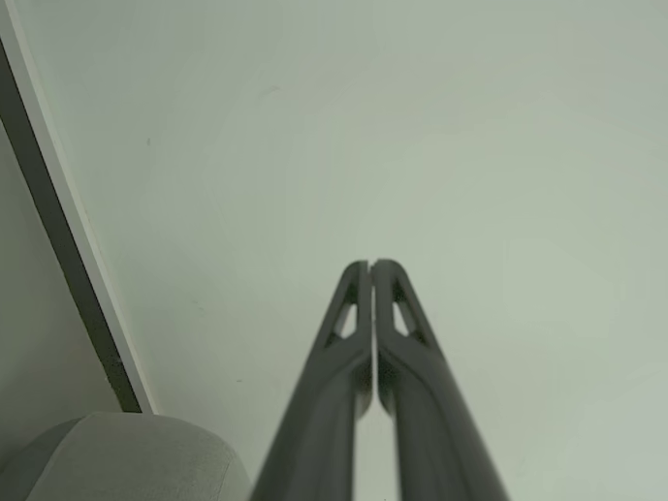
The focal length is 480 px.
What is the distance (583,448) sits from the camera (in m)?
0.963

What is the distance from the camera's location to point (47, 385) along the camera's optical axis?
776mm

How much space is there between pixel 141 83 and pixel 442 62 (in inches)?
15.28

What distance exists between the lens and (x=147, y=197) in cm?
71.2

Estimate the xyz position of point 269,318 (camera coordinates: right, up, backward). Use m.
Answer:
(-0.111, -0.117, -0.827)

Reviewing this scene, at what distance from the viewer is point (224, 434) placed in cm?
102.2

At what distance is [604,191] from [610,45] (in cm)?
20.3

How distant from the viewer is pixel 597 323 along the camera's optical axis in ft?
2.544

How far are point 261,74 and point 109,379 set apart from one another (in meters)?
0.688

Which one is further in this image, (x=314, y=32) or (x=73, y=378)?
(x=73, y=378)

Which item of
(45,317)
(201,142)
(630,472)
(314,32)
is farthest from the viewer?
(630,472)

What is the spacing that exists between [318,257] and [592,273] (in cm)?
43.7

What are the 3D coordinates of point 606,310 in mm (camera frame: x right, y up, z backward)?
(456, -101, -760)

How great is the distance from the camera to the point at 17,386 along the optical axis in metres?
0.712

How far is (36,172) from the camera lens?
69.5 centimetres

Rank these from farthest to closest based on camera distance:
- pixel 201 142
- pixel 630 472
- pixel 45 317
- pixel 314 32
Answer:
pixel 630 472, pixel 45 317, pixel 201 142, pixel 314 32

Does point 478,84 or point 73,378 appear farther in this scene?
point 73,378

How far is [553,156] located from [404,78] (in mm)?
232

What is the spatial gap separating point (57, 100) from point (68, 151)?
75 millimetres

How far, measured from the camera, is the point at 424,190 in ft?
2.192

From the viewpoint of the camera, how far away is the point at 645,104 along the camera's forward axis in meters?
0.571

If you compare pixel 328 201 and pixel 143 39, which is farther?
pixel 328 201

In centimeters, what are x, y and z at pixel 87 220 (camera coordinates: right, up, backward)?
(-38.1, 4.7, -74.4)
